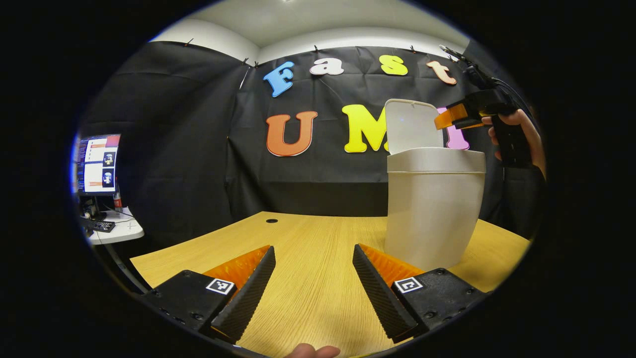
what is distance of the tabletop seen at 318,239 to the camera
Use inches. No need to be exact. 18in.
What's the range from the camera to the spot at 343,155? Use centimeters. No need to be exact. I'd estimate 71cm.
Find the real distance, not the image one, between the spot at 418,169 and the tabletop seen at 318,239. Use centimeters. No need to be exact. Somewhere around 36cm.
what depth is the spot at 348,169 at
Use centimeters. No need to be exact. I'd estimate 70cm.
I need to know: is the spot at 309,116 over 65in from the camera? Nope.
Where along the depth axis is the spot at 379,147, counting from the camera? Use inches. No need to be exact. That's 27in.
